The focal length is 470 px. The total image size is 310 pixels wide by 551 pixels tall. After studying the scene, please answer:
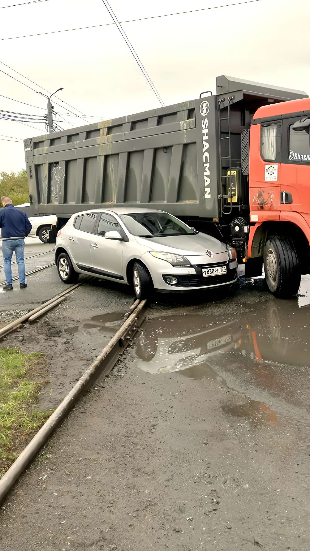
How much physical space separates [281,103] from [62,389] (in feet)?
18.1

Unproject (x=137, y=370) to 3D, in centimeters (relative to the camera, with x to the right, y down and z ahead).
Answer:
(-18, 97, 477)

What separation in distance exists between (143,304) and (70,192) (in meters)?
5.70

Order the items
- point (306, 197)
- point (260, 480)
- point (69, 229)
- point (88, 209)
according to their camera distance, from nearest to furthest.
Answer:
1. point (260, 480)
2. point (306, 197)
3. point (69, 229)
4. point (88, 209)

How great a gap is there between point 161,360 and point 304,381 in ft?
4.94

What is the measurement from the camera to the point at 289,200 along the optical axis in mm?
7035

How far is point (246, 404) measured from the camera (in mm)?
3805

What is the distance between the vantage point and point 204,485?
9.00ft

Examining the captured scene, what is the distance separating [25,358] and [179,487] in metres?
2.99

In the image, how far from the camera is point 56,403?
13.2 feet

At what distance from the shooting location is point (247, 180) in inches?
320

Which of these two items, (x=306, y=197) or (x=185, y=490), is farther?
(x=306, y=197)

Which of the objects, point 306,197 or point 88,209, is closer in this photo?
point 306,197

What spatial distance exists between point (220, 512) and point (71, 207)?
10.1m

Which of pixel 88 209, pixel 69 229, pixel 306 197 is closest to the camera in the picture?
pixel 306 197

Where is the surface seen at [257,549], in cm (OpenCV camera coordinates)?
(49, 131, 223)

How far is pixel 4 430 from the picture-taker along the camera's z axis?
3.54 metres

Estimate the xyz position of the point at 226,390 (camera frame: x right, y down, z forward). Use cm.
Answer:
(63, 101, 411)

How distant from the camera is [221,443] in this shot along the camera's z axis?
321 cm

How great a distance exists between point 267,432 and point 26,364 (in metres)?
2.79

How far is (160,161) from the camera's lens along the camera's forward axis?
9.38m

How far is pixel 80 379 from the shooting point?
429 centimetres

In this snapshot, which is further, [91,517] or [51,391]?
[51,391]
